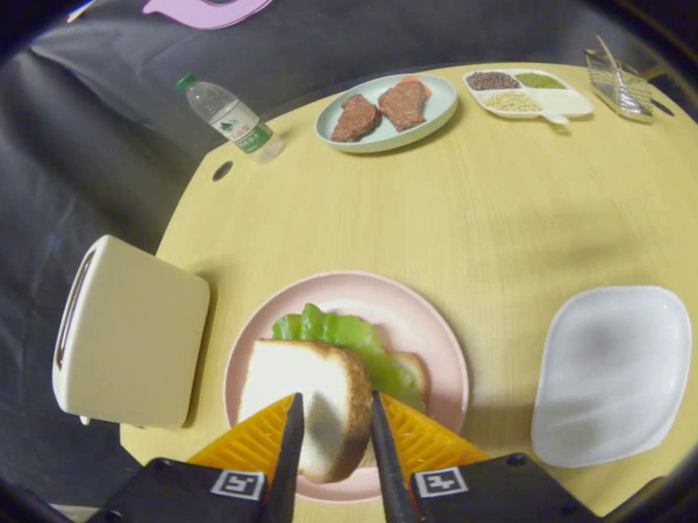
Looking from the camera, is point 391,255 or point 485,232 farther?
point 391,255

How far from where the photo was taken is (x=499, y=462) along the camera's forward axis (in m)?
0.059

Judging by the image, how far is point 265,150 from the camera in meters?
0.432

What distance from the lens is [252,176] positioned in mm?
458

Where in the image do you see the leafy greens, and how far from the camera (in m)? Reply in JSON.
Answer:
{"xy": [353, 340], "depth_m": 0.196}

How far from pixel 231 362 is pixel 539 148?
0.396 m

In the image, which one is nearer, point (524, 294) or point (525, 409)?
point (525, 409)

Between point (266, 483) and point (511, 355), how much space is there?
17.9 cm

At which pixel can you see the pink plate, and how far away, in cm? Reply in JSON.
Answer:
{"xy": [427, 329], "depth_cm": 19.6}

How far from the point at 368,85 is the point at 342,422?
19.91 inches

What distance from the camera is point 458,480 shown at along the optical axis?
0.055 metres

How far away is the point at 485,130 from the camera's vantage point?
281mm

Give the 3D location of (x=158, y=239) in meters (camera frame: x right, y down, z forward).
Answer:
(-0.512, -0.080, 0.665)

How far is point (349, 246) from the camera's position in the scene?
28.5cm

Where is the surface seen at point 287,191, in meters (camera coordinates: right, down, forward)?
(-0.083, -0.113, 0.385)

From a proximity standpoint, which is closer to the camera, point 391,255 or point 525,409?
point 525,409

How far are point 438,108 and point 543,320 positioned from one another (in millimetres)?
317

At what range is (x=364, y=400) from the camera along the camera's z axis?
125 millimetres

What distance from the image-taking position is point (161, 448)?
0.842ft

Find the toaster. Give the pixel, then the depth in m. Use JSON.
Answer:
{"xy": [129, 333], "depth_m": 0.221}
